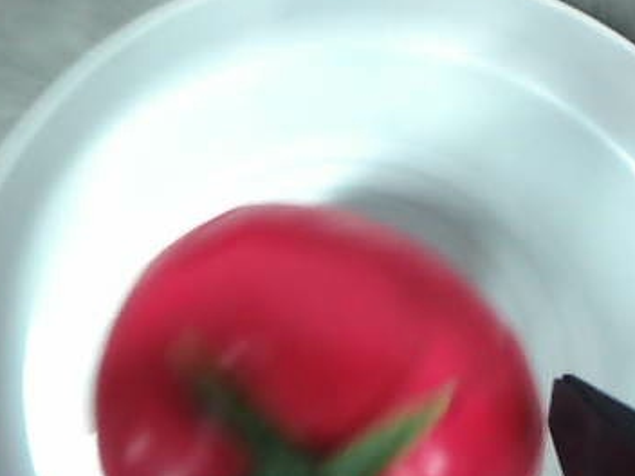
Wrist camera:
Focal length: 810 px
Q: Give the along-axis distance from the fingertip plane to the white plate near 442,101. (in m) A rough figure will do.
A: 0.07 metres.
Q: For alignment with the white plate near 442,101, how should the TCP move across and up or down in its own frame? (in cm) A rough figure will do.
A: Right: 4 centimetres, up: 3 centimetres.
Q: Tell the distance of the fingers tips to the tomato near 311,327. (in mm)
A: 15 millimetres.
